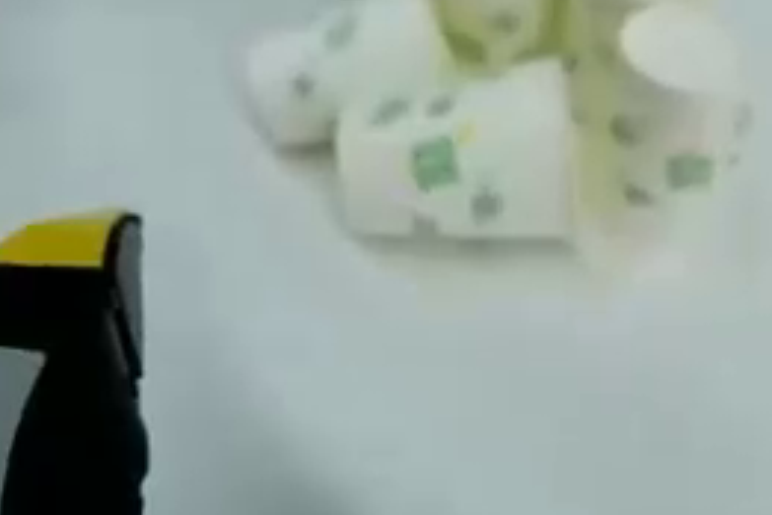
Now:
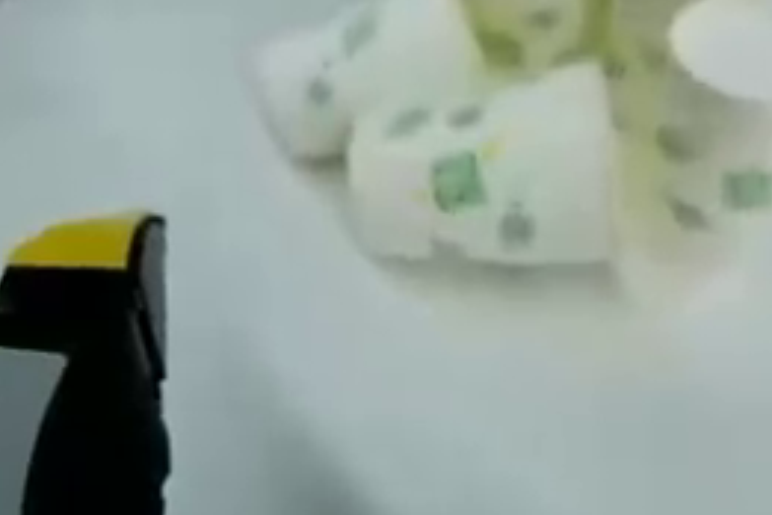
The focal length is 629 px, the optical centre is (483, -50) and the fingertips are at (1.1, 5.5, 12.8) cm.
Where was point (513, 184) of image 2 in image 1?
[481, 169]
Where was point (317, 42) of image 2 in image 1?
[301, 42]
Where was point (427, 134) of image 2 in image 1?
[405, 123]
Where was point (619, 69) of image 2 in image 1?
[576, 64]
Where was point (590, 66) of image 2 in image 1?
[549, 63]
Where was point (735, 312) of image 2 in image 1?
[677, 280]
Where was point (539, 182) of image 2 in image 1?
[505, 166]
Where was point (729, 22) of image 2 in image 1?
[675, 28]
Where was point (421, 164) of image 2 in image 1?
[402, 150]
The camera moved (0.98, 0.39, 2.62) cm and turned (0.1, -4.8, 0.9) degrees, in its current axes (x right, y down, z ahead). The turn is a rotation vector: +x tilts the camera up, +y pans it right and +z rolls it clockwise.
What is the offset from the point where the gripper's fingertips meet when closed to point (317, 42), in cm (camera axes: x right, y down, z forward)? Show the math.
Same point in image 1: (301, 42)
Lens distortion: small
Without the rotation = (301, 42) rotated by (-0.1, 4.8, -0.9) degrees = (358, 44)
Shift in x = 358 − 317 = 41 px
Pixels from centre = 358 − 483 = -125 px
Depth = (focal length × move right − pixels from centre × move ahead) ÷ shift = (629 × 0.98 − (-125) × 2.62) ÷ 41 = (616.42 − (-327.5)) ÷ 41 = 943.92 ÷ 41 = 23.0 cm
Right of the camera ≈ -6.3 cm
Down from the camera ≈ 3.5 cm
From the fingertips = (right, down, depth) − fingertips = (-6.3, 3.5, 23.0) − (1.1, 5.5, 12.8) = (-7.4, -2.0, 10.2) cm
Between the fingers? no
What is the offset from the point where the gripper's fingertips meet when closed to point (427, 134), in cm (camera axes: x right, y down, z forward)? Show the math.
Same point in image 1: (405, 123)
Lens distortion: small
Without the rotation = (405, 123) rotated by (-0.1, 4.8, -0.9) degrees = (461, 124)
Shift in x = 461 − 427 = 34 px
Pixels from centre = 461 − 483 = -22 px
Depth = (focal length × move right − pixels from centre × move ahead) ÷ shift = (629 × 0.98 − (-22) × 2.62) ÷ 34 = (616.42 − (-57.64)) ÷ 34 = 674.06 ÷ 34 = 19.8 cm
Right of the camera ≈ -1.8 cm
Down from the camera ≈ 6.0 cm
From the fingertips = (right, down, depth) − fingertips = (-1.8, 6.0, 19.8) − (1.1, 5.5, 12.8) = (-2.9, 0.5, 7.0) cm
Between the fingers? no
